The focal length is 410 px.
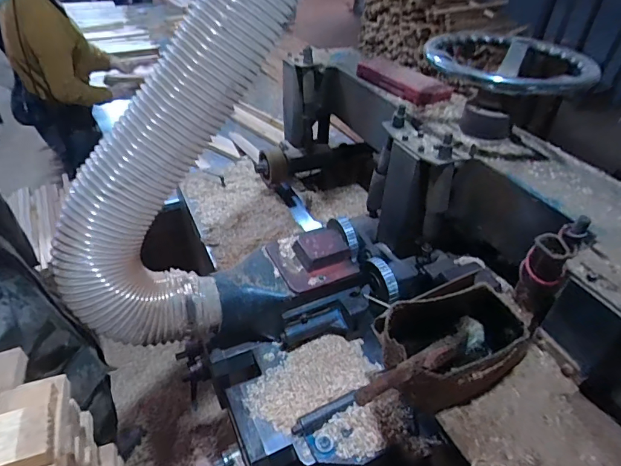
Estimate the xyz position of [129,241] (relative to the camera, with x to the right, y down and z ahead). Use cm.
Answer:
(-28.7, 1.4, 65.6)

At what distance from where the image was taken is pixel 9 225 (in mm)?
581

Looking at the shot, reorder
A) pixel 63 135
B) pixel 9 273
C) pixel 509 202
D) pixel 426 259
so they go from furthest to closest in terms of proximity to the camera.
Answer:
1. pixel 63 135
2. pixel 426 259
3. pixel 509 202
4. pixel 9 273

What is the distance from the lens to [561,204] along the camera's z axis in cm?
68.4

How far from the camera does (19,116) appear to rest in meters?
1.634

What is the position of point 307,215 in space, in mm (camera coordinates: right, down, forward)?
(-8, -50, 1159)

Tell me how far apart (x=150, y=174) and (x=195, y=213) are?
1.712 ft

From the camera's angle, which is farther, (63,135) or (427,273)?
(63,135)

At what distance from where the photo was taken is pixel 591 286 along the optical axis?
521mm

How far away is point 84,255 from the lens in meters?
0.643

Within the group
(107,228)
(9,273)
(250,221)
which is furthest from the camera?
(250,221)

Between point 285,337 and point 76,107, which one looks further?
point 76,107

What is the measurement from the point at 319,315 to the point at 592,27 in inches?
92.66

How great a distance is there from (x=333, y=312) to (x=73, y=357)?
0.454 m

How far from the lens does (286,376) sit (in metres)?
0.768

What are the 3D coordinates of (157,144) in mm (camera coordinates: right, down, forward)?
(-227, -132, 616)

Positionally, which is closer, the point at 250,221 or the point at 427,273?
the point at 427,273

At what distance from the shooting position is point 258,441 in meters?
0.686

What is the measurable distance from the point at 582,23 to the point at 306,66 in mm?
1875

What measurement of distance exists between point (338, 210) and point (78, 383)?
72.1 cm

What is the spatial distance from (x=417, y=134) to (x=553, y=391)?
496mm

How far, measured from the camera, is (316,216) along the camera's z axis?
1145mm

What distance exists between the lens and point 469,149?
77.5cm
